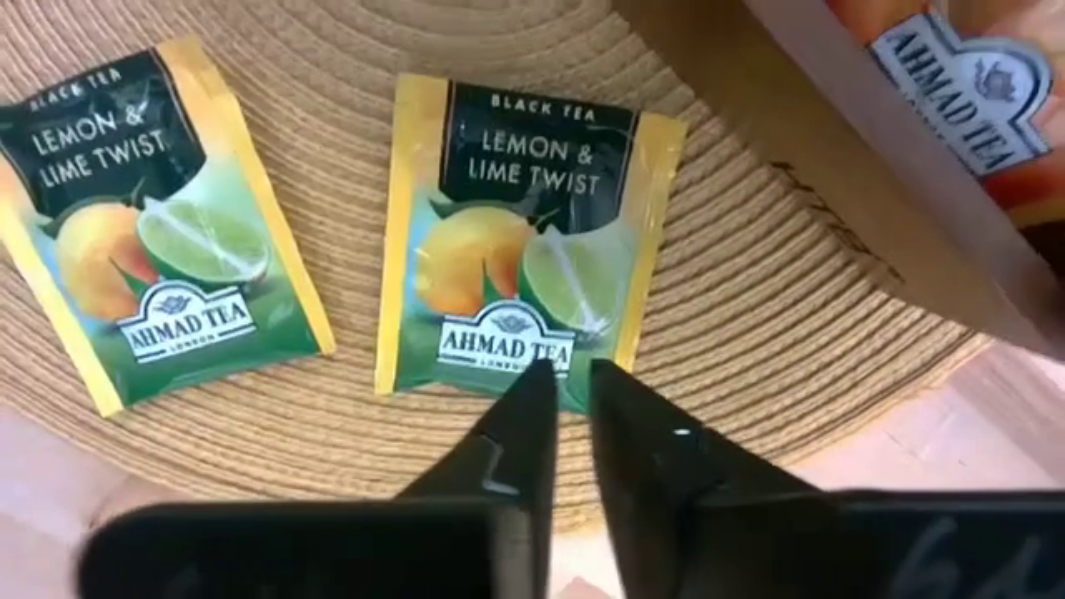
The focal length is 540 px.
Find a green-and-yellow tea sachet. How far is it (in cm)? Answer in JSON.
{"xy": [150, 242], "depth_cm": 12.6}
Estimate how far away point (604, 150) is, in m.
0.124
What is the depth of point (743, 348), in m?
0.139
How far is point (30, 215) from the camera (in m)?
0.125
